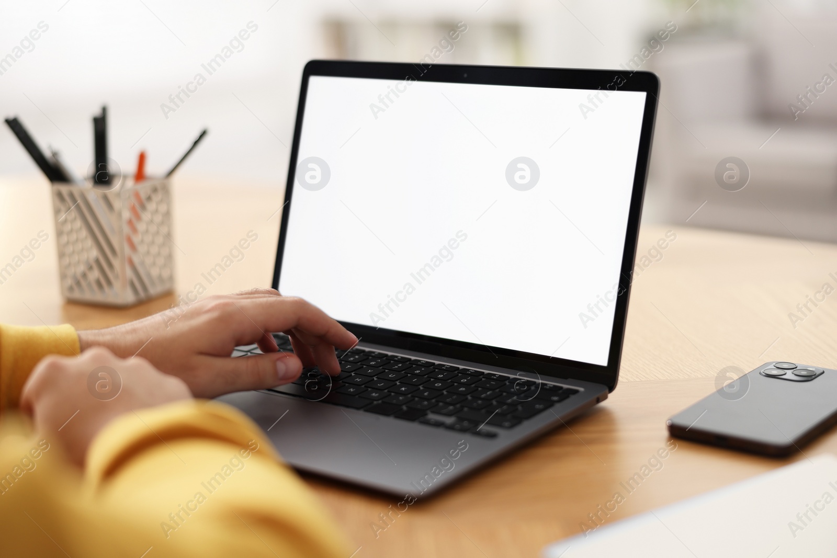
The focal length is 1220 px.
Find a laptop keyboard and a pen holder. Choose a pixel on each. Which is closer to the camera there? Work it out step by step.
Laptop keyboard: pixel (422, 391), depth ~ 75.2 cm
Pen holder: pixel (114, 242), depth ~ 101.5 cm
Comparison: 75.2 < 101.5
Answer: laptop keyboard
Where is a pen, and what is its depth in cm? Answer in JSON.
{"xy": [100, 149], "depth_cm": 102.5}
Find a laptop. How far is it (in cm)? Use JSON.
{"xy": [454, 262], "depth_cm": 83.9}
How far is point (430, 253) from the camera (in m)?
0.850
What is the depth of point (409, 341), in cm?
84.1
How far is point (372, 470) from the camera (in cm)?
66.2
